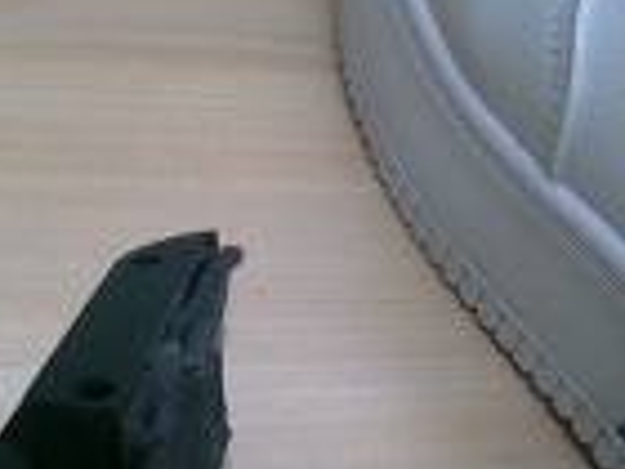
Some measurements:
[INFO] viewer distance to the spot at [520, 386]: 6.3 inches
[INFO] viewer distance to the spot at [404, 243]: 7.0 inches
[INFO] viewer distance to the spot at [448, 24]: 6.8 inches
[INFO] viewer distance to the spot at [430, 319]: 6.5 inches
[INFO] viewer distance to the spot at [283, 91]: 7.8 inches
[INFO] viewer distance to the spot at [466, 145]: 6.5 inches
